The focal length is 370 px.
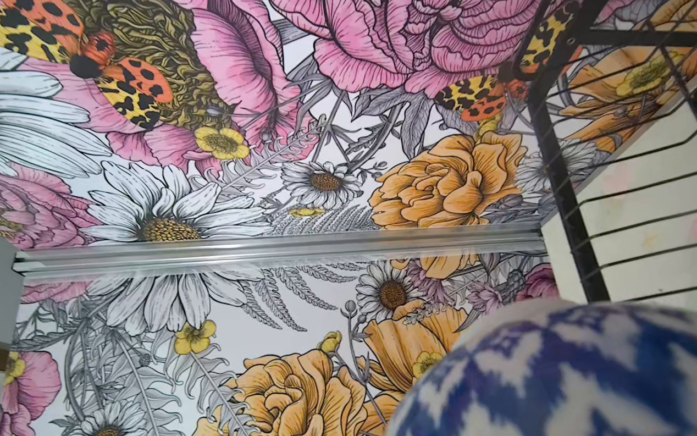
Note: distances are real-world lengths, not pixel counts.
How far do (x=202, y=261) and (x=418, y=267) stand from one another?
1.326 feet

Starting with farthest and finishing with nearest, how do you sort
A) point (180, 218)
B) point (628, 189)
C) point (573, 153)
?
1. point (180, 218)
2. point (573, 153)
3. point (628, 189)

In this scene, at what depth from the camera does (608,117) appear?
19.57 inches

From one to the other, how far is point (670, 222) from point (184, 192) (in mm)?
653

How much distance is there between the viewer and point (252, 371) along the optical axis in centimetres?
61.1

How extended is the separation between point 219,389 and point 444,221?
0.489 metres

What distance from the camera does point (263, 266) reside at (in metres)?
0.697

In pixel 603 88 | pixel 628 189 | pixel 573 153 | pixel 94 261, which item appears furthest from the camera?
pixel 94 261

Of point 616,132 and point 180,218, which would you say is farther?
point 180,218

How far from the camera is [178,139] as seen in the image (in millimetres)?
477

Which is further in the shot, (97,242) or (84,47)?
(97,242)

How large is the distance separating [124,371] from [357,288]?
40.9 cm

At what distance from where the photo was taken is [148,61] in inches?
15.27

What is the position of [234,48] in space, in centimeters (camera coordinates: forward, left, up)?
(38.2, 10.7, 14.7)

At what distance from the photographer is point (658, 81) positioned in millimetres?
448

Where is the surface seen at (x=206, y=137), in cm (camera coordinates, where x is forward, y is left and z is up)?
(47.8, 17.1, 8.7)

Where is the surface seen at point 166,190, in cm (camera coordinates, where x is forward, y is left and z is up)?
(55.7, 25.9, 3.2)

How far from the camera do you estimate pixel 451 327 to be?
663 mm

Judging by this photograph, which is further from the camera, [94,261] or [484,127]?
[94,261]

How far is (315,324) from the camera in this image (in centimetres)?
65.3

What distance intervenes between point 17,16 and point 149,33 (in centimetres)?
9.8

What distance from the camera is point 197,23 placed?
360 mm

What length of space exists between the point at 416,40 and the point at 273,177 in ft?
0.875
